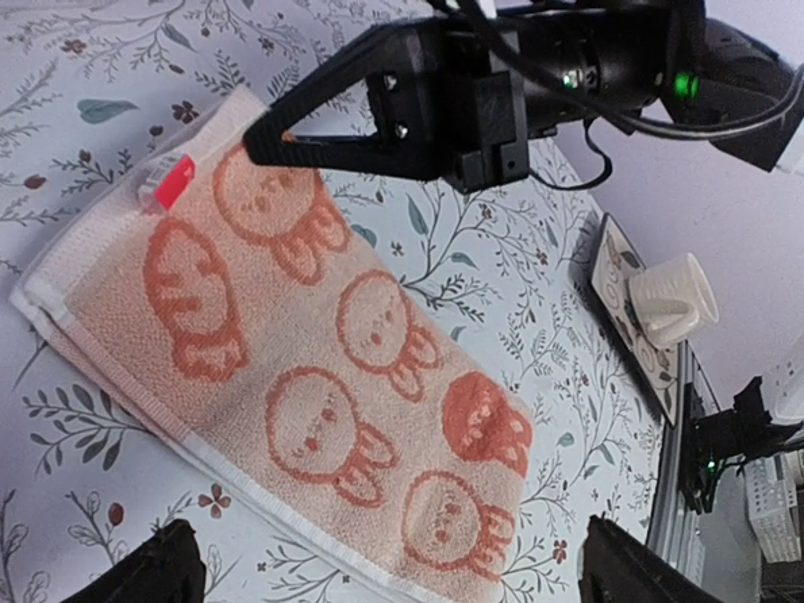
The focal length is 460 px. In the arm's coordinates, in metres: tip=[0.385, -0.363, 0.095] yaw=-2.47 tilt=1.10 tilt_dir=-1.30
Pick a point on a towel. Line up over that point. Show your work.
Towel: pixel (234, 314)
Where the gripper would land: (247, 546)
Offset right in the image ≈ -0.022 m
Offset up in the image ≈ 0.088 m
Image right, in the arm's axes = (cos(yaw), sin(yaw)) = (cos(-2.47), sin(-2.47)) = (-0.783, -0.622)
Image up, in the arm's axes = (-sin(yaw), cos(yaw)) = (0.622, -0.783)
Move = offset right × image right + offset up × image up = -0.022 × (-0.783, -0.622) + 0.088 × (0.622, -0.783) = (0.072, -0.055) m
New position = tip + move = (0.385, -0.363) + (0.072, -0.055) = (0.457, -0.418) m
Length of the move = √(0.072² + (-0.055)²) = 0.091 m
Already lined up (within 0.02 m)? 0.091 ≥ 0.02, so no
